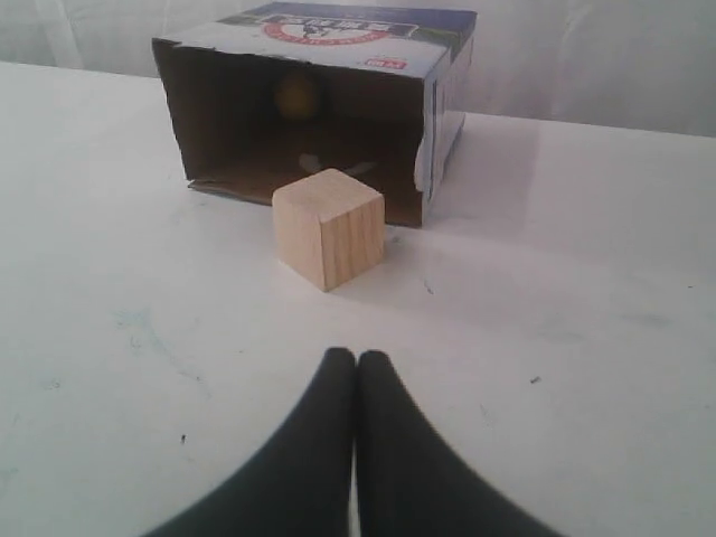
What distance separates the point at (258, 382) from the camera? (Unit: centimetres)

33.6 centimetres

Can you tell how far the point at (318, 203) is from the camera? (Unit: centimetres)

39.2 centimetres

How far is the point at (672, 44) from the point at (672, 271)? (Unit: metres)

0.364 metres

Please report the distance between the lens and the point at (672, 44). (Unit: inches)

25.5 inches

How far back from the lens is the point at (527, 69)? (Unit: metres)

0.715 metres

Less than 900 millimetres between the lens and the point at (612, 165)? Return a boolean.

True

